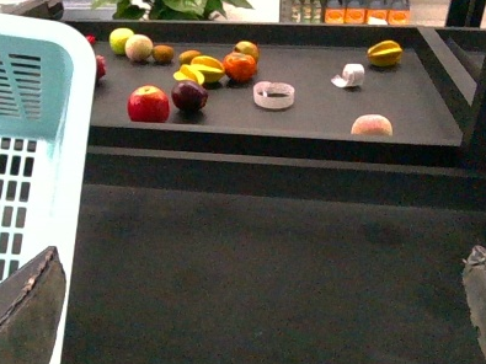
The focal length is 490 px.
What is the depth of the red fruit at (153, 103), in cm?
108.8
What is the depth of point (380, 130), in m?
0.986
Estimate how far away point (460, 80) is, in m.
1.153
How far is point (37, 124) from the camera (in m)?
0.463
